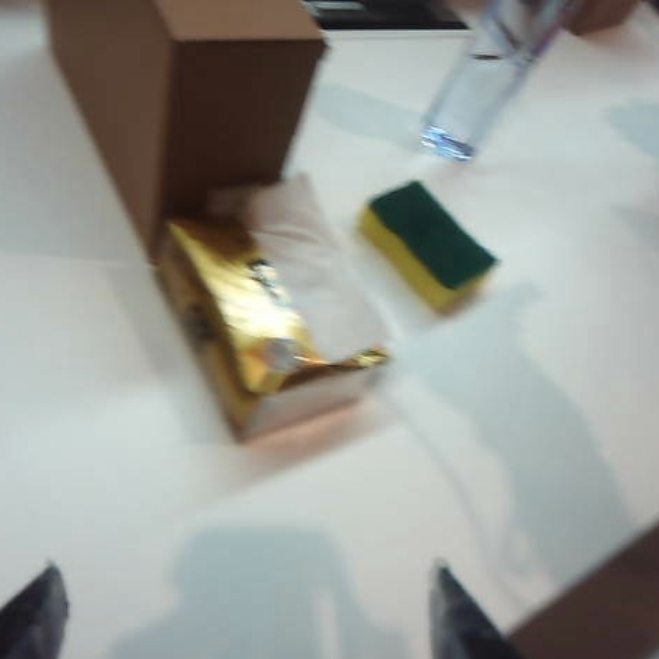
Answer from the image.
[INFO] the box at (x=189, y=87) forward offset from the gripper tips along the gripper's axis (cm): 29.0
[INFO] the box at (x=189, y=87) lateral displacement from the gripper axis (cm): left: 5.6
[INFO] gripper tip distance to the tissue pack at (x=273, y=378) (cm): 26.6
[INFO] the box at (x=189, y=87) above/below tool axis (wrist cam) (cm): up: 3.2
